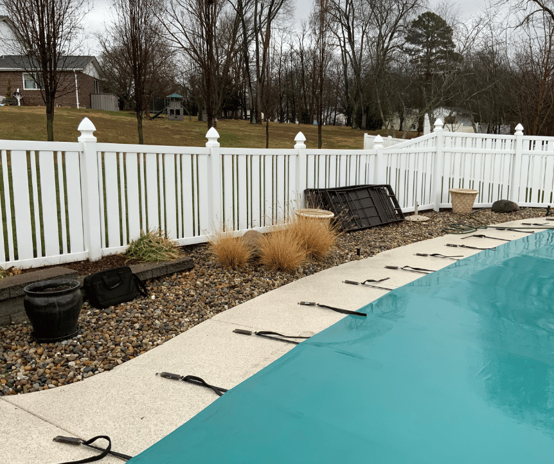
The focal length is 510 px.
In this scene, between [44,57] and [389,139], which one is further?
[389,139]

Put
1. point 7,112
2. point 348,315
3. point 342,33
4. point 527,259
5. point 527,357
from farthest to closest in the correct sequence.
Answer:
point 342,33, point 7,112, point 527,259, point 348,315, point 527,357

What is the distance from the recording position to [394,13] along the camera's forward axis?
33713 millimetres

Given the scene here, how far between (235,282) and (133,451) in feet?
9.68

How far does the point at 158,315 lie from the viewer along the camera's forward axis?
447 centimetres

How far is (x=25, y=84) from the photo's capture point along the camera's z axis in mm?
28862

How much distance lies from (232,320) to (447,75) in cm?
2281

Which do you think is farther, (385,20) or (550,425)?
(385,20)

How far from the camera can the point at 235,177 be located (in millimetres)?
6896

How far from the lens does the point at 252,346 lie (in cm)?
389

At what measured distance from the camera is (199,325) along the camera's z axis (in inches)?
171

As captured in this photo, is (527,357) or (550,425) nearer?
(550,425)

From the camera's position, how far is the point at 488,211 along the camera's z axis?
11.0m

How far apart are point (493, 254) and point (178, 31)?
22.3m

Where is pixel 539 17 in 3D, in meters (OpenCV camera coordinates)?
(10.49, -8.59, 20.21)

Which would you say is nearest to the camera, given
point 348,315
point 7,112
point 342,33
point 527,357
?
point 527,357

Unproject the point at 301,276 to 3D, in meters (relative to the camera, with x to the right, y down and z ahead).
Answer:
(0.29, 0.52, 5.90)

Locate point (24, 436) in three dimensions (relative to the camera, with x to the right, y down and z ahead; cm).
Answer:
(-134, 108, 268)

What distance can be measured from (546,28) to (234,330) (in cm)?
2081

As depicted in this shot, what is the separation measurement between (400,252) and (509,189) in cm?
546

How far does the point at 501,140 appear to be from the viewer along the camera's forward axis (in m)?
11.1

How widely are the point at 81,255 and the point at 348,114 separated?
3823 centimetres

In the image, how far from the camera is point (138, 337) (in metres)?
4.05
